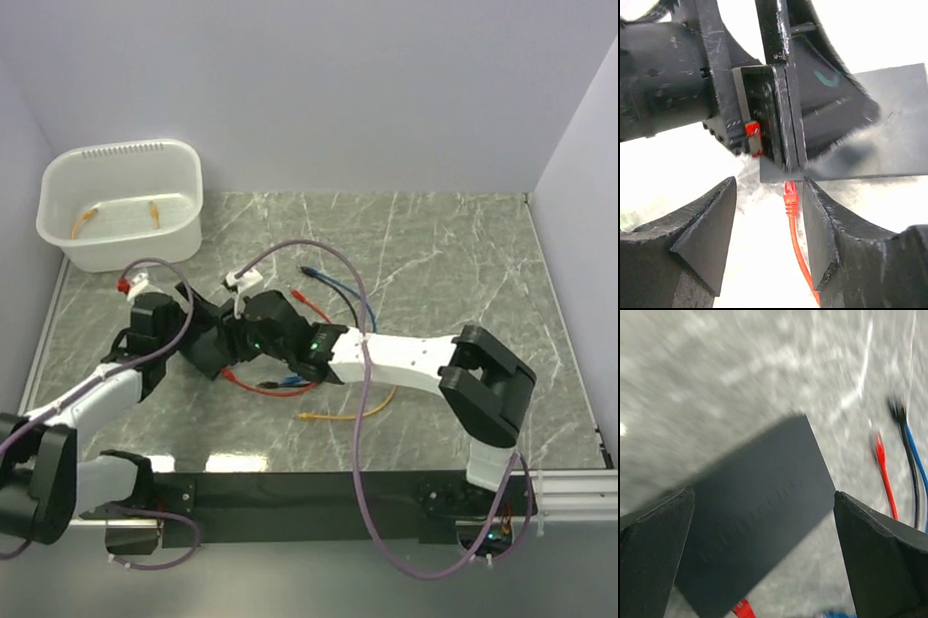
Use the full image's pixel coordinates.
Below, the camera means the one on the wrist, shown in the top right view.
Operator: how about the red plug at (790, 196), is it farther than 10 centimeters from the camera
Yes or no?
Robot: Yes
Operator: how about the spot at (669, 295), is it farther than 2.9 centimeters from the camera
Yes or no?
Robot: Yes
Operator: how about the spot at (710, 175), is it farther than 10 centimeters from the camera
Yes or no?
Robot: Yes
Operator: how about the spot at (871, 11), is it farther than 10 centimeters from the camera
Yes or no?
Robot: Yes
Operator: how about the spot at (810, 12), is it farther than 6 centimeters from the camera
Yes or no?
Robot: Yes
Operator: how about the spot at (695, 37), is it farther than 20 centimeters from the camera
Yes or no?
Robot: No
